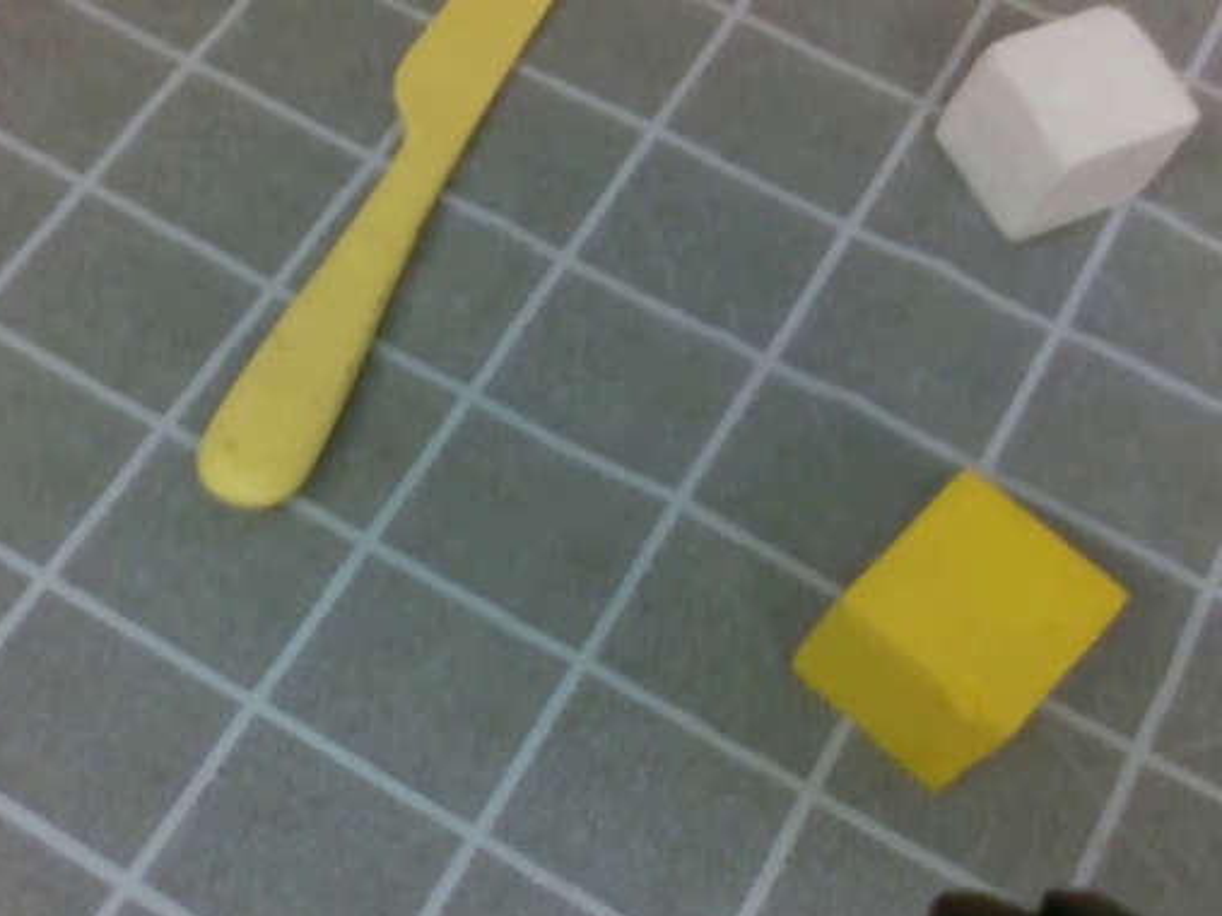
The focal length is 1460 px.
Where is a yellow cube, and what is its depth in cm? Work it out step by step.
Location: (958, 627)
Opposite edges: (869, 734), (1048, 526)
Size in pixels = √((1048 − 869)² + (734 − 526)²) = 274 px
True size ≈ 4.7 cm
Depth = focal length × true size / size in pixels = 1460 × 4.7 / 274 = 25.0 cm
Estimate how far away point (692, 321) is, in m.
0.297
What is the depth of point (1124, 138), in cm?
28.6
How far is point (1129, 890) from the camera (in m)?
0.257
